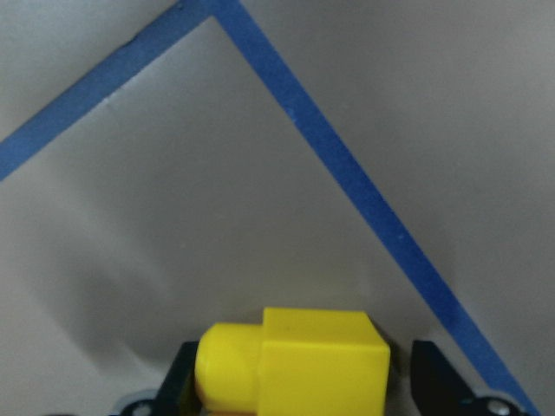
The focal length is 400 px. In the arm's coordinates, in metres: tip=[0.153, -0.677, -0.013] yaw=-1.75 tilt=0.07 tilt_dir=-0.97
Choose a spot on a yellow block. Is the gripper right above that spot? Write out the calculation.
Yellow block: pixel (307, 363)
Going straight down, the gripper lands at: (311, 353)
Offset right in the image ≈ -0.006 m
Offset up in the image ≈ 0.014 m (measured parallel to the ground, though from here the point appears below the landing spot)
Image right, in the arm's axes = (cos(yaw), sin(yaw)) = (cos(-1.75), sin(-1.75)) = (-0.178, -0.984)
Image up, in the arm's axes = (-sin(yaw), cos(yaw)) = (0.984, -0.178)
Move = offset right × image right + offset up × image up = -0.006 × (-0.178, -0.984) + 0.014 × (0.984, -0.178) = (0.015, 0.003) m
Target = tip + move = (0.153, -0.677) + (0.015, 0.003) = (0.168, -0.674) m
Length of the move = √(0.015² + 0.003²) = 0.015 m
Lined up (within 0.02 m)? 0.015 < 0.02, so yes
